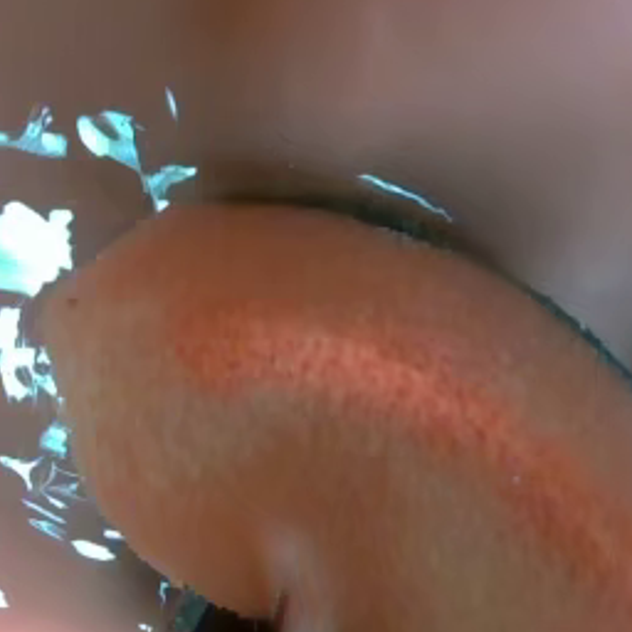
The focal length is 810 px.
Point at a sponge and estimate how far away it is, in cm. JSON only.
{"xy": [374, 448], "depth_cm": 6.7}
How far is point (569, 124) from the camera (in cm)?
7.1
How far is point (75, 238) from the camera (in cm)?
8.0
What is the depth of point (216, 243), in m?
0.07
